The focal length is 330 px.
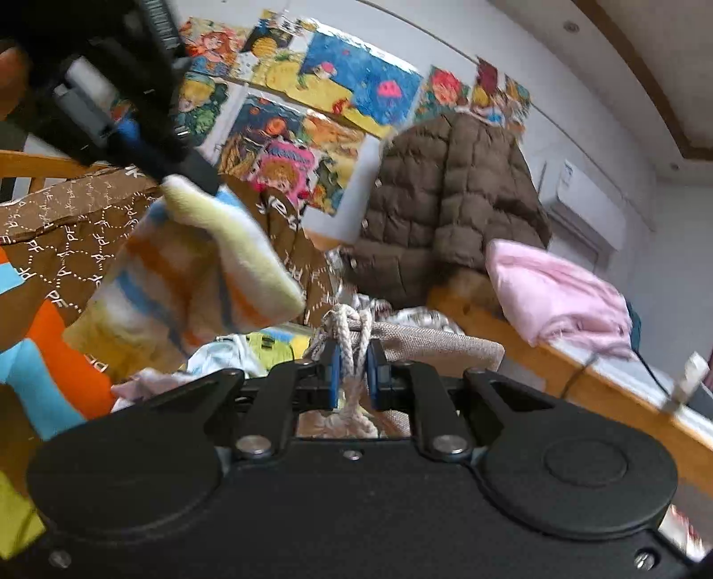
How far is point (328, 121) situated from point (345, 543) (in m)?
1.37

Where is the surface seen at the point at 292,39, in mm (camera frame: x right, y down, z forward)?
(-280, -1030, 1069)

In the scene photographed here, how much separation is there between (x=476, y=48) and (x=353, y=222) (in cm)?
119.0

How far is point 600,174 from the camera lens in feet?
6.32

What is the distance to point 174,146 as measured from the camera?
111mm

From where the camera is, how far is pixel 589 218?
1695mm

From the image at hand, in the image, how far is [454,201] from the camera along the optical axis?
2.823 feet

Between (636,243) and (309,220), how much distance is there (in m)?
2.90

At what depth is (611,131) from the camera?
184.8 cm

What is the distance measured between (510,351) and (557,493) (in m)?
0.66

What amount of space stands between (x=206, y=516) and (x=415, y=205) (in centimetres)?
97.0

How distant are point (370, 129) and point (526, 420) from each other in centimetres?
140.1

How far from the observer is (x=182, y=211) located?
4.98 inches

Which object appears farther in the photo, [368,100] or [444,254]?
[368,100]

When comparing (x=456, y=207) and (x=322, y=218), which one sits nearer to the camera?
(x=456, y=207)

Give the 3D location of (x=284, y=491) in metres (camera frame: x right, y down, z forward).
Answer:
(-0.013, 0.034, 0.048)

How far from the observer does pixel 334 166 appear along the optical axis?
125.7 cm

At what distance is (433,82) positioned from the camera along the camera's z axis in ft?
4.34

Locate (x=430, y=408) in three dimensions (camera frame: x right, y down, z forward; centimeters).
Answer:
(1.7, 2.8, 7.5)

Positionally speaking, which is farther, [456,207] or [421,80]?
[421,80]

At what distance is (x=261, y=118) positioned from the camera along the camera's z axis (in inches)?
43.86

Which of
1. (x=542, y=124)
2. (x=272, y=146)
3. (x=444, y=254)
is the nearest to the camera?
(x=444, y=254)

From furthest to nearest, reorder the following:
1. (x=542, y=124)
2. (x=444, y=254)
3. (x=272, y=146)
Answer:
1. (x=542, y=124)
2. (x=272, y=146)
3. (x=444, y=254)
